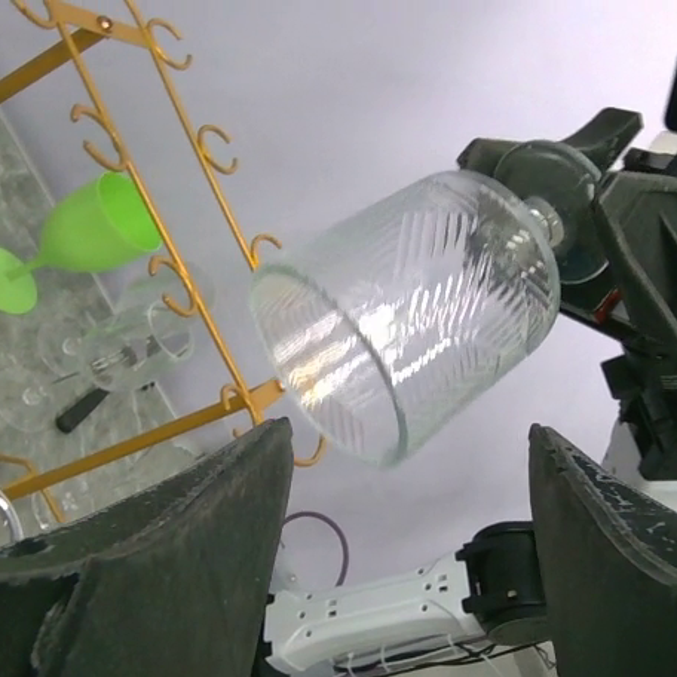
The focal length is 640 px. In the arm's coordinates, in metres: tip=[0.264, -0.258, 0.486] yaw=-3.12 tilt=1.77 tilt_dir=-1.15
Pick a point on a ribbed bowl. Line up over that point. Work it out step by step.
Ribbed bowl: at (416, 305)
Where the gripper would land: left of the image
Gap right in the image ≈ -0.022 m, after correcting for the viewing angle (in raw pixels, the point is right of the landing spot)
Gap up in the image ≈ 0.020 m
Image right, in the arm's axes = (cos(yaw), sin(yaw)) = (cos(-3.12), sin(-3.12)) = (-1.000, -0.022)
Image up, in the arm's axes = (-sin(yaw), cos(yaw)) = (0.022, -1.000)
Move = gap right × image right + gap up × image up = -0.022 × (-1.000, -0.022) + 0.020 × (0.022, -1.000) = (0.022, -0.020) m
Goal = tip + move = (0.264, -0.258) + (0.022, -0.020) = (0.286, -0.278) m
Distance to move = √(0.022² + (-0.020)²) = 0.030 m
Lined up to begin with (within 0.02 m)? 0.030 ≥ 0.02, so no
